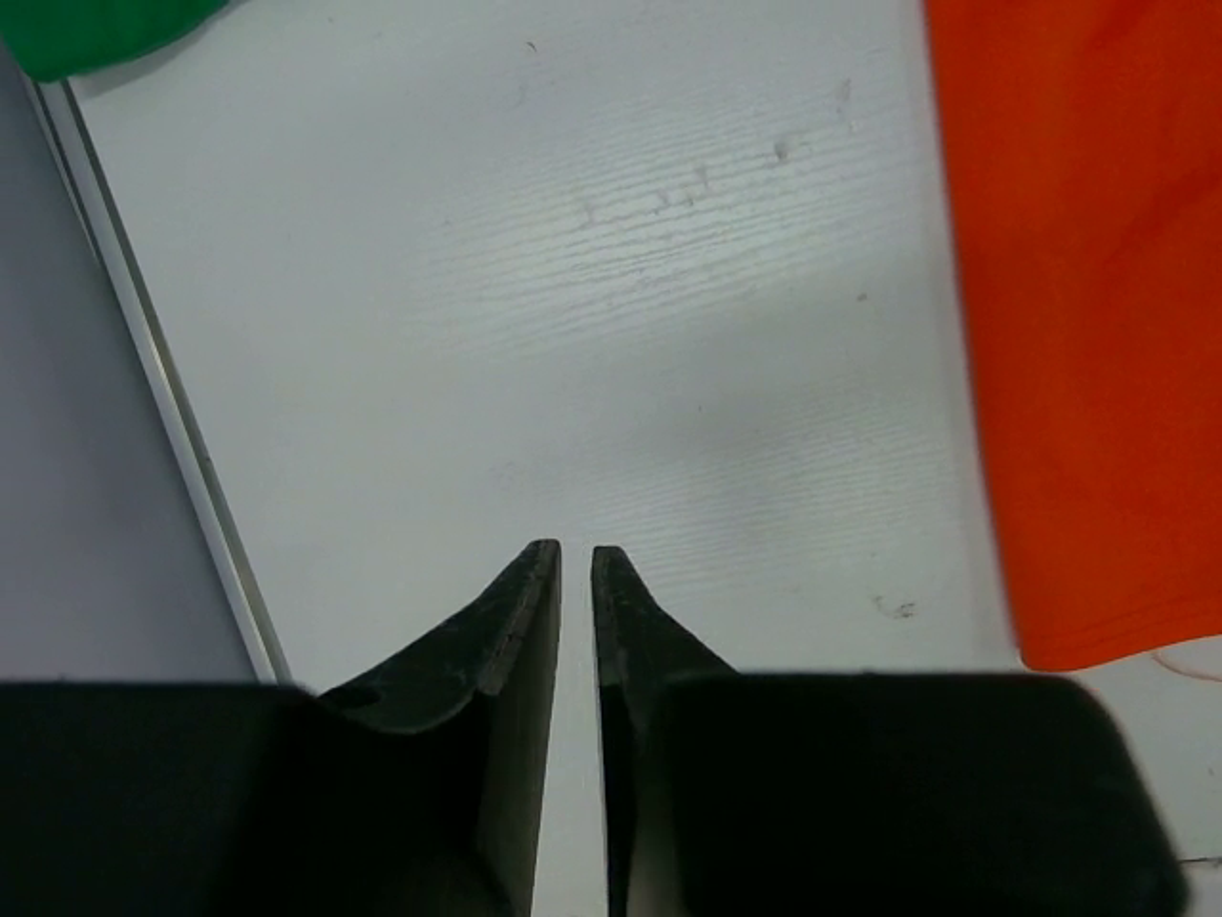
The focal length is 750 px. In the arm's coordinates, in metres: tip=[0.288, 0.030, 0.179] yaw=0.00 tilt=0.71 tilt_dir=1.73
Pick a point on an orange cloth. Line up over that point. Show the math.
Orange cloth: at (1079, 106)
Going straight down, the gripper lands at: (644, 440)
Gap right in the image ~ 0.151 m
Gap up in the image ~ 0.123 m
Image right, in the arm's axes = (cos(yaw), sin(yaw)) = (cos(0.00), sin(0.00)) = (1.000, 0.000)
Image up, in the arm's axes = (-sin(yaw), cos(yaw)) = (0.000, 1.000)
Move = gap right * image right + gap up * image up = 0.151 * (1.000, 0.000) + 0.123 * (0.000, 1.000) = (0.151, 0.123) m
Target = tip + move = (0.288, 0.030) + (0.151, 0.123) = (0.439, 0.153) m
Length of the move = sqrt(0.151**2 + 0.123**2) = 0.195 m
Lined up before the move (within 0.02 m)? 0.195 >= 0.02, so no
